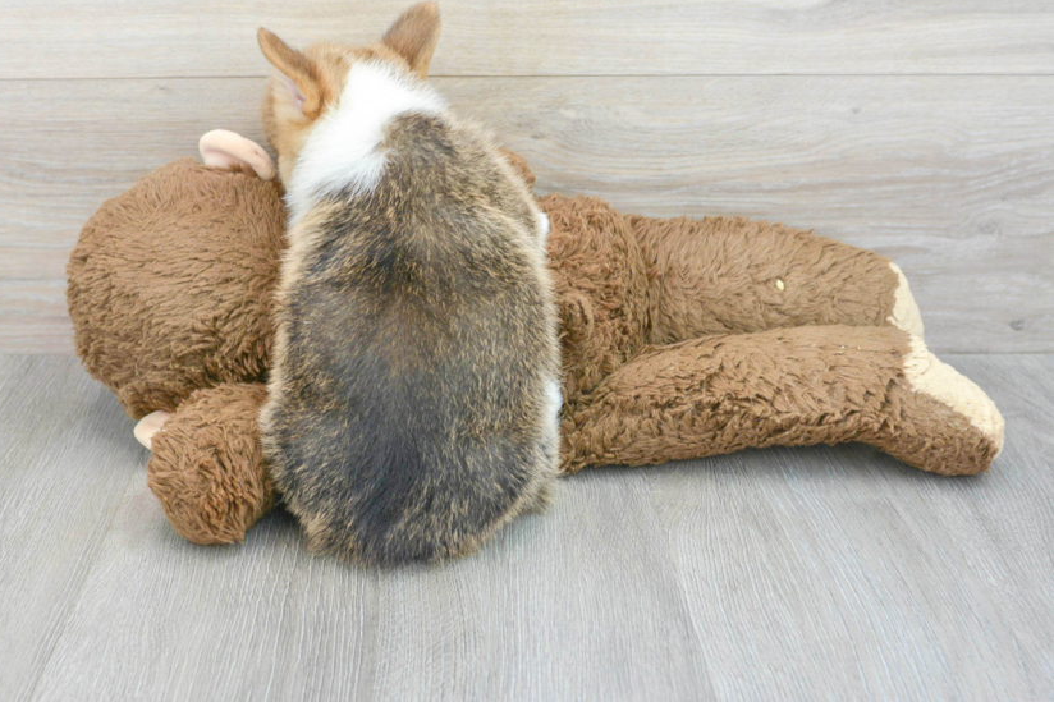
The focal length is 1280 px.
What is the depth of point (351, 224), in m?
0.674
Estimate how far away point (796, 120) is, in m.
0.822
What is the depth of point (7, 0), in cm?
80.2
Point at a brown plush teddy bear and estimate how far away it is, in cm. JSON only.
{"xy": [617, 304], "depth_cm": 75.7}
